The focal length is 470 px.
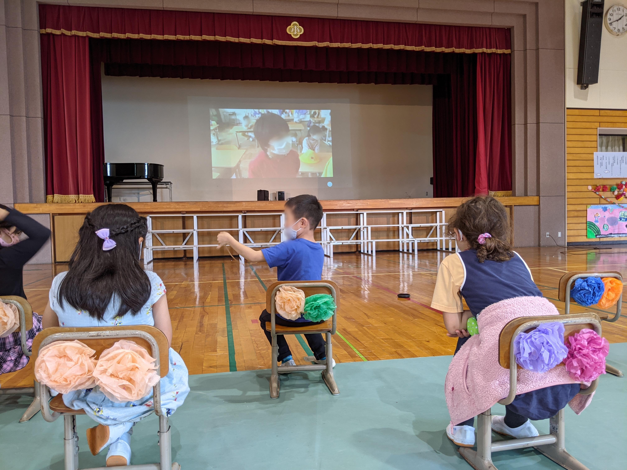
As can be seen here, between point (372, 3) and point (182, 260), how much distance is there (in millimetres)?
5831

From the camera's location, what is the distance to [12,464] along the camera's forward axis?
5.24 ft

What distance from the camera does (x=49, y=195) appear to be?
795cm

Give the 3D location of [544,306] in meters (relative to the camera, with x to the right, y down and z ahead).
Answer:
(0.72, 0.22, 1.44)

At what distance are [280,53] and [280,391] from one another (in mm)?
8533

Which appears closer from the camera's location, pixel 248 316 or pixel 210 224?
pixel 248 316

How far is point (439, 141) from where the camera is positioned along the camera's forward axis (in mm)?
11828

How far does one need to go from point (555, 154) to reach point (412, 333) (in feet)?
25.1

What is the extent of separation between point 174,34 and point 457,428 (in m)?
8.26

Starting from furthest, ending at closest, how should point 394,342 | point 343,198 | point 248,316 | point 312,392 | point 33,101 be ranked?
point 343,198
point 33,101
point 248,316
point 394,342
point 312,392

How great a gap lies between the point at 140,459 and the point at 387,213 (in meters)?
8.06

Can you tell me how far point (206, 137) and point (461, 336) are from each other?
1049 cm

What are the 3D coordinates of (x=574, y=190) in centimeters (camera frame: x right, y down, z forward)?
(527, -91, 941)

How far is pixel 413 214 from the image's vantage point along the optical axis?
31.0 feet

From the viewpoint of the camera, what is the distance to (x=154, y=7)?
7.88 meters

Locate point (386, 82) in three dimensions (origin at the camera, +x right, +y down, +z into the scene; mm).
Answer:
(1737, -3643, 11141)

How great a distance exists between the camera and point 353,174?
12.1 meters

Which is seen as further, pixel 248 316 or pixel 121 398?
pixel 248 316

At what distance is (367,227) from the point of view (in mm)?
8984

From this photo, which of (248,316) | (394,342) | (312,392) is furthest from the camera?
(248,316)

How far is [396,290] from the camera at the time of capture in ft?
16.0

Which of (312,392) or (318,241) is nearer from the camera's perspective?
(312,392)

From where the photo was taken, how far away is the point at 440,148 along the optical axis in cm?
1184
